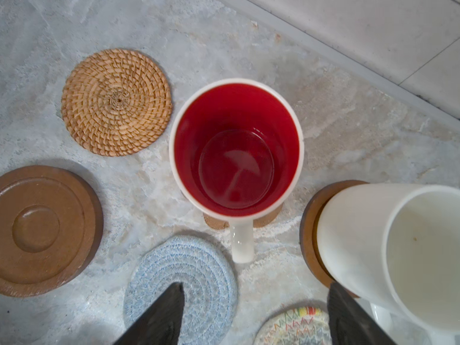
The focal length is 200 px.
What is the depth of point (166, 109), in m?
0.208
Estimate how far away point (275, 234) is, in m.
0.209
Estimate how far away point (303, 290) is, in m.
0.206
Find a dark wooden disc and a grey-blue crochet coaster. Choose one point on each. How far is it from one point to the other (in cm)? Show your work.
Dark wooden disc: at (38, 209), depth: about 18.7 cm
Grey-blue crochet coaster: at (186, 260), depth: about 19.4 cm
Difference in the image plane: about 14.6 cm
Depth difference = 19.4 - 18.7 = 0.7 cm
Straight-line distance = sqrt(difference in the image plane^2 + depth difference^2) = sqrt(14.6^2 + 0.7^2) = 14.6 cm
